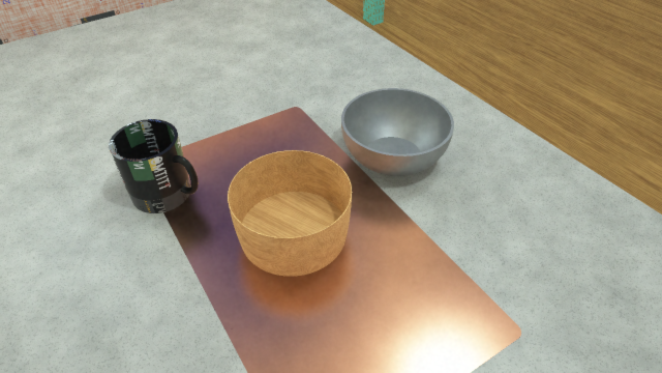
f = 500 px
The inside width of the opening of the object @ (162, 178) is 0.081 meters.
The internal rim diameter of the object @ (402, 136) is 0.160 meters.
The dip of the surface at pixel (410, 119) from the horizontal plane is 56 degrees.
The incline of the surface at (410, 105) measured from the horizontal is 77 degrees.
